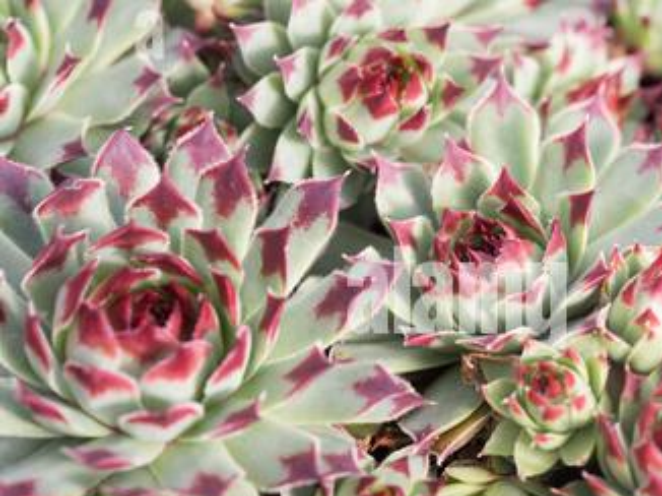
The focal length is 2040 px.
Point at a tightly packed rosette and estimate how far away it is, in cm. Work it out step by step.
Pixel: (508, 238)
Edges: (394, 364), (614, 120)
Size in the image = √((614 - 394)² + (364 - 120)²) = 329 px
True size ≈ 7.0 cm
Distance from the camera = focal length · true size / size in the image = 2040 · 7.0 / 329 = 43.4 cm
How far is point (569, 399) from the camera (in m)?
0.411
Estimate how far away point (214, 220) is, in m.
0.422
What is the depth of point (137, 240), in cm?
40.6
